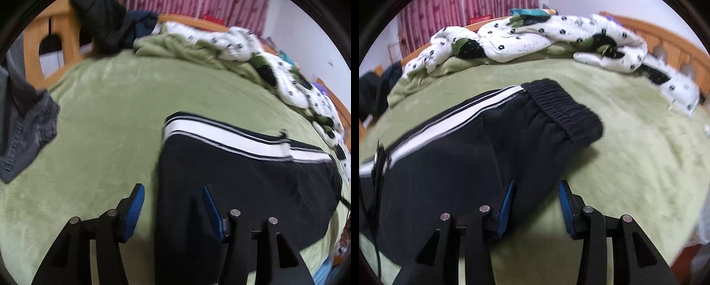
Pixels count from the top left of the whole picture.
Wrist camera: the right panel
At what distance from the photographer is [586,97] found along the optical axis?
269 millimetres

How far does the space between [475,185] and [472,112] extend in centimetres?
12.5

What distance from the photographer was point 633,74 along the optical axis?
0.421 m

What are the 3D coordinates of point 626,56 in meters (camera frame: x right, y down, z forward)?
(0.352, -0.366, 0.351)

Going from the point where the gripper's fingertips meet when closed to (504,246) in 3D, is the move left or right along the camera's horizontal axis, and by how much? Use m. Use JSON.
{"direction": "left", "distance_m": 0.034}

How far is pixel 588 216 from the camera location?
0.071m

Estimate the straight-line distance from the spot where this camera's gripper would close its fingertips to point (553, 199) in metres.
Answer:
0.026

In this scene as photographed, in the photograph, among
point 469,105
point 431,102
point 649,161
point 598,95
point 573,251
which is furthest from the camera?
point 431,102

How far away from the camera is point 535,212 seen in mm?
130

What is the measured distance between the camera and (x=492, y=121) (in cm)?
18.0

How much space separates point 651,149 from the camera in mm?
170

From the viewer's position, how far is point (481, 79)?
37.5 centimetres

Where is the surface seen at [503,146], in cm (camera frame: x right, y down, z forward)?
(-4.1, -0.3, 16.2)

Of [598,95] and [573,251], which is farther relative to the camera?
[598,95]

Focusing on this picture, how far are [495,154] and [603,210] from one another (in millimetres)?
143

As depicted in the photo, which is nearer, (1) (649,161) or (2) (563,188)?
(2) (563,188)

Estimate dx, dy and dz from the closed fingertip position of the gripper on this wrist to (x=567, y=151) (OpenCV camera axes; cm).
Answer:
(3.0, -3.5, 0.8)

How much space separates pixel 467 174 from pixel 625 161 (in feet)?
0.691

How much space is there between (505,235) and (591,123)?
0.507 ft

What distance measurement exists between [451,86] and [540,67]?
0.323 m

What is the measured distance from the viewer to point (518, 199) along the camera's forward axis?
0.122 meters

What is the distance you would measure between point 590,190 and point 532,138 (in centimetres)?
9.1

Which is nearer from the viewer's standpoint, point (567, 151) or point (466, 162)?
point (567, 151)

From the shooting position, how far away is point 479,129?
18.3cm

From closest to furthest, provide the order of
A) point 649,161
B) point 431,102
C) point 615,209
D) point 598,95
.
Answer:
point 615,209
point 649,161
point 598,95
point 431,102

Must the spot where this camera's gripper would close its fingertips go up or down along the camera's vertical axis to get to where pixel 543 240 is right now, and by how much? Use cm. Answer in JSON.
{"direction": "down", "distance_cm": 5.3}

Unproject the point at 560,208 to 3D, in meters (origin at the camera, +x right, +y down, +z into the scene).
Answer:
(0.025, 0.063, 0.132)
